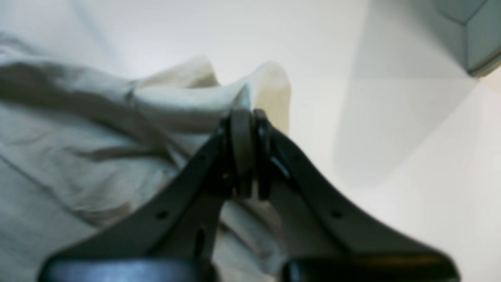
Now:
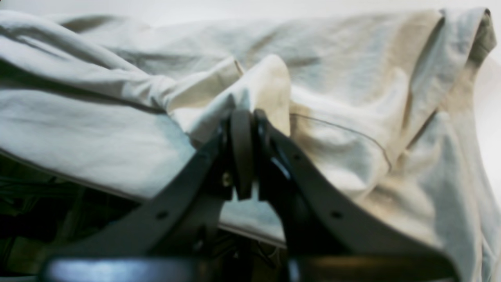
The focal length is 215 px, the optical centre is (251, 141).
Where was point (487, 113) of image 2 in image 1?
out of view
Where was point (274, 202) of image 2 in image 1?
on the gripper
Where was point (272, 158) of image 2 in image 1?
on the gripper
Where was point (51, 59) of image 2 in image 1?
out of view
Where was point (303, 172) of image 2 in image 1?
on the gripper
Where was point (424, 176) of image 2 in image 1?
out of view
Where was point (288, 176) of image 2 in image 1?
on the gripper
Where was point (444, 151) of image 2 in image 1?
out of view
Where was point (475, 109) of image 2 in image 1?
out of view
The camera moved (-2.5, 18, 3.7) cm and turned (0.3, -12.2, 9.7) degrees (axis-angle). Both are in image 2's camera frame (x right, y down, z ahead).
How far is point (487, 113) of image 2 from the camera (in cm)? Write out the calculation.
Match in image 1: out of view, so can't triangulate
Depth ≈ 15.7 cm
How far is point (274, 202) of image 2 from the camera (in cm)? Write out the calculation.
Match in image 1: it moves with the camera, so can't triangulate
Depth ≈ 9.6 cm
